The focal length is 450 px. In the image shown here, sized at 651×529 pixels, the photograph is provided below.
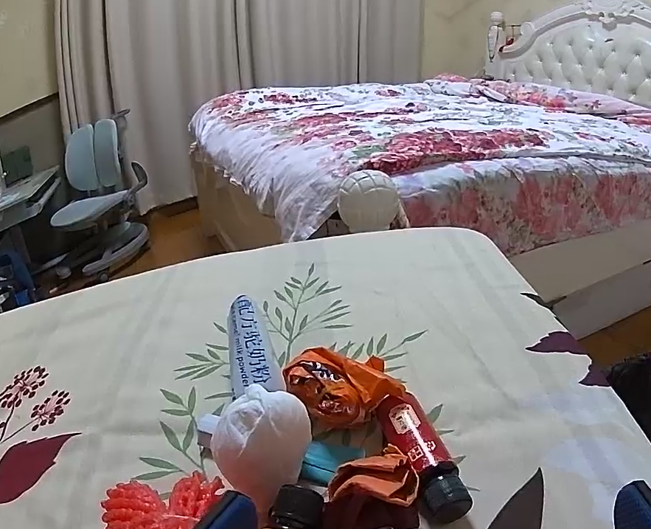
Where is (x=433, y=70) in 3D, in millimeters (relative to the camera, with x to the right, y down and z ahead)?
(747, -1562, 3284)

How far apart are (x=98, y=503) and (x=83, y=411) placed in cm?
9.2

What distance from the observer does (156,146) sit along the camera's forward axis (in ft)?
8.932

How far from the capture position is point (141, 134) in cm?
264.6

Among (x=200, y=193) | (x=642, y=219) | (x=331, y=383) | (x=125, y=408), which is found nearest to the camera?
(x=331, y=383)

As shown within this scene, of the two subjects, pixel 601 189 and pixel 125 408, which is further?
pixel 601 189

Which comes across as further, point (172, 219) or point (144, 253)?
point (172, 219)

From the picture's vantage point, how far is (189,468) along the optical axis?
0.734 ft

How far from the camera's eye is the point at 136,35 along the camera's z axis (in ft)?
7.804

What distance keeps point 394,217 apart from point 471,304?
37.5 centimetres

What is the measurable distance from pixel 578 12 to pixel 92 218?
9.264 feet

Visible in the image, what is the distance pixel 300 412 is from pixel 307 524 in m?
0.052

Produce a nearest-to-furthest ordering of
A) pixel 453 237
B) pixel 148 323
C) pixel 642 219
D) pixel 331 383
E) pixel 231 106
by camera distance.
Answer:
pixel 331 383, pixel 148 323, pixel 453 237, pixel 642 219, pixel 231 106

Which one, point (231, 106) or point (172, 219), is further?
point (172, 219)

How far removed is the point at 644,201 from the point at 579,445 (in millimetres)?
1162

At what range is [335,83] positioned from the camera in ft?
9.991

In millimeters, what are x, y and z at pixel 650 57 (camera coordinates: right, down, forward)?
(1531, -1192, 1722)

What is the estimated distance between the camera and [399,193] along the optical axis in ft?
2.430

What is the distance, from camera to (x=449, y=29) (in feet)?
10.342

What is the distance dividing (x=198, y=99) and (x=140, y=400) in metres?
2.788

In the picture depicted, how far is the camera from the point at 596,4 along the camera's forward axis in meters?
1.920

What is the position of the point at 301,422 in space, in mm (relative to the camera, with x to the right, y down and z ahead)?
(-12, 68, 192)

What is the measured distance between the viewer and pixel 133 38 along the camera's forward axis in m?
2.378
